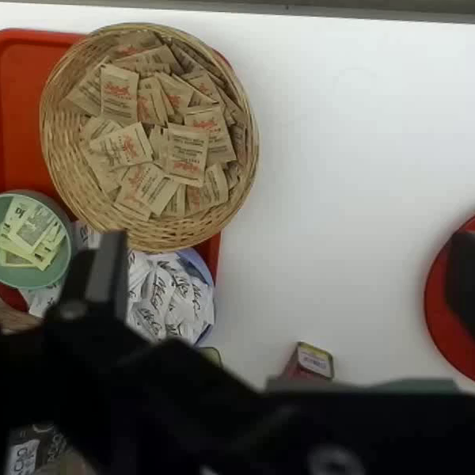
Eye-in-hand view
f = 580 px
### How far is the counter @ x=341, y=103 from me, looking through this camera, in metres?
0.602 metres

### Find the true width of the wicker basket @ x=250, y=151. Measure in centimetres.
23.3 centimetres

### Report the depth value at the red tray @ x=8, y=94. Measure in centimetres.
67.2 centimetres

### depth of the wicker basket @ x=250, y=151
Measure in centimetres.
55.7 centimetres

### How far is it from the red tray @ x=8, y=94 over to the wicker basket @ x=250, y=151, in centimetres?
29.9 centimetres

